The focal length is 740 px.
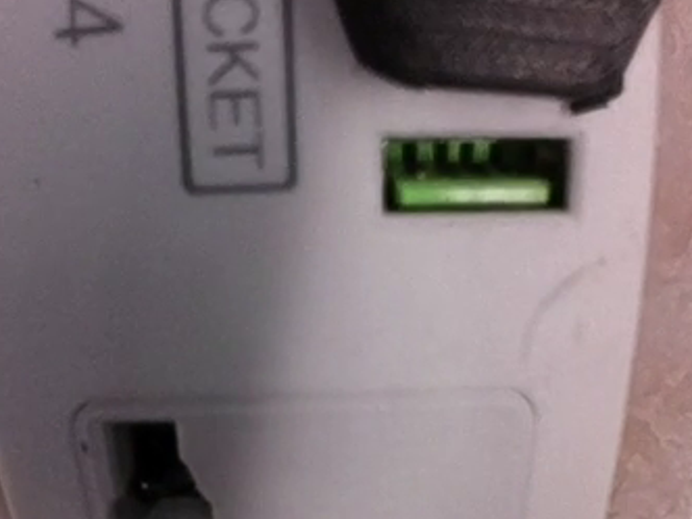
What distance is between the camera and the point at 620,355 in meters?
0.051

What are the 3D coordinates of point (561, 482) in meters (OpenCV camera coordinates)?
(0.017, 0.017, 0.053)

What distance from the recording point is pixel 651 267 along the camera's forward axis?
0.834 ft

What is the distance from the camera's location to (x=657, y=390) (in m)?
0.255

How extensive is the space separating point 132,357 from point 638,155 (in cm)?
3.8

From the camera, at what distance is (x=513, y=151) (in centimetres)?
4.7

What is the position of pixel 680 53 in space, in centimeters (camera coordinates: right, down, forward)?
(12.4, -7.8, 24.7)

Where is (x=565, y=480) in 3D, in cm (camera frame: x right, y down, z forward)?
(1.7, 1.7, 5.3)

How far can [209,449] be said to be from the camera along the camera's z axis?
52mm

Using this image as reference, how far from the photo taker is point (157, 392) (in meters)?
0.051

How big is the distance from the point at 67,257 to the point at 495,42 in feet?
0.103

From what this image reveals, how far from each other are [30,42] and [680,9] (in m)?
0.261

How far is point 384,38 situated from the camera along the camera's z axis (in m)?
0.043

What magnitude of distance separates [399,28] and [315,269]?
17mm

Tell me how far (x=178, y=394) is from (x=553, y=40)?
0.035m

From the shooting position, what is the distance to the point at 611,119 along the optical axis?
0.047 meters

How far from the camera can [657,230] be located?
0.830 ft

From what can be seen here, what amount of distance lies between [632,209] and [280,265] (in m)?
0.024
